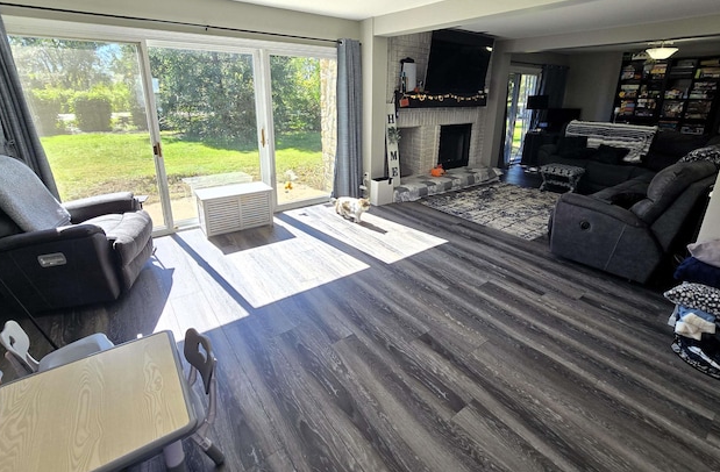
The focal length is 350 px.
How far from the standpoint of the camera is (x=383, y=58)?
4565 millimetres

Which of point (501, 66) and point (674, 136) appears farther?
point (501, 66)

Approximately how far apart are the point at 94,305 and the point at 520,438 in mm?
2874

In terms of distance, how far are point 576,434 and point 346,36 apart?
4563 millimetres

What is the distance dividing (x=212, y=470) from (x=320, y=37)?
4.34m

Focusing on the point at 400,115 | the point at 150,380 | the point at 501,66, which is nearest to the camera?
the point at 150,380

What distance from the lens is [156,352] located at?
3.99ft

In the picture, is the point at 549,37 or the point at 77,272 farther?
the point at 549,37

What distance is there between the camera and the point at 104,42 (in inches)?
121

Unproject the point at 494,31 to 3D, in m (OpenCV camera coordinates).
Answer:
(2.03, -3.08, 5.31)

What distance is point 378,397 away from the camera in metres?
1.83

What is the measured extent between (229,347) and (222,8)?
327 cm

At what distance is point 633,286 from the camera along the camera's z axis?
9.62 ft

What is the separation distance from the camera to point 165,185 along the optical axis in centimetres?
369

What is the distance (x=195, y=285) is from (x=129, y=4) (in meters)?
2.50

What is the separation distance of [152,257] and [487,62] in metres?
5.66

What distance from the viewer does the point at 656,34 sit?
464 centimetres

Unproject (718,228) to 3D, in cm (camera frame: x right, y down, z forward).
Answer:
(225, -5, 223)

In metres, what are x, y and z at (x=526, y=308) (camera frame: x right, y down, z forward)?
(1.23, 0.54, 2.61)

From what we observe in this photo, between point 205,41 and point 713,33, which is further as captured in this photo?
point 713,33

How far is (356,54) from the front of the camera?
4.48 metres

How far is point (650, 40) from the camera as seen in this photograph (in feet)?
15.7

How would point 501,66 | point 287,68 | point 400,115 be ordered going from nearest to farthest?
1. point 287,68
2. point 400,115
3. point 501,66
